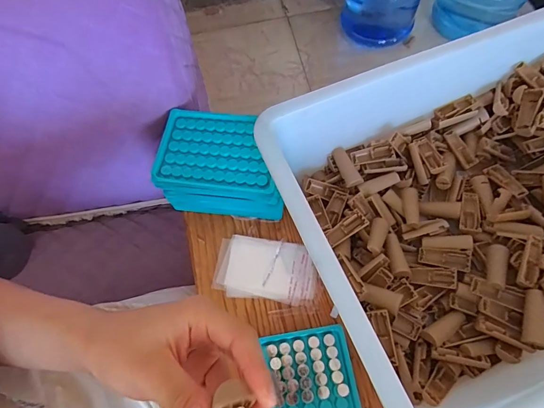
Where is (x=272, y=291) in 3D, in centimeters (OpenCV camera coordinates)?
(0.0, 9.7, 42.0)

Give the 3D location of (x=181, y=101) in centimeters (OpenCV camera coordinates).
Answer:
(-10.6, -12.0, 44.2)

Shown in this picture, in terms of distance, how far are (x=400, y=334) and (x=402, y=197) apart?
0.152 meters

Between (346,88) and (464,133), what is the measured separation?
0.179 meters

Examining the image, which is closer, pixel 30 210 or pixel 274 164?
pixel 274 164

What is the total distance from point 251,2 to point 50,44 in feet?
3.778

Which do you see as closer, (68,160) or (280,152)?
(280,152)

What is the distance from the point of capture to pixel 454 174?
438 millimetres

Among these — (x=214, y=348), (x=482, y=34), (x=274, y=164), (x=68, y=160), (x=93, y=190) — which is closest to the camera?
(x=214, y=348)

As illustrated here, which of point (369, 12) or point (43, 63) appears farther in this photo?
point (369, 12)

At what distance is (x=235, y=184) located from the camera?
1.306 feet

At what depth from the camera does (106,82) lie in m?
0.401

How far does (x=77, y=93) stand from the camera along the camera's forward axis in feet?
1.326

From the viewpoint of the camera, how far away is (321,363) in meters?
0.374

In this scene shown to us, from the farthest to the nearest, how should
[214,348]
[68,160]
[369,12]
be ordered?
[369,12] > [68,160] > [214,348]

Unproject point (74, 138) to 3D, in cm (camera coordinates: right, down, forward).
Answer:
(-23.3, -7.7, 44.6)

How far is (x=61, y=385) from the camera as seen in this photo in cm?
33.9

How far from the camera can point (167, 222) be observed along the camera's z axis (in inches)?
22.45

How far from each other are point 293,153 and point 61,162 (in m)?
0.289

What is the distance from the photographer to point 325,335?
387 mm

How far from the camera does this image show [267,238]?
0.447m

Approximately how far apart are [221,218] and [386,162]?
20.5 centimetres

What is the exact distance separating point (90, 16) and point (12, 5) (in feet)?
0.212
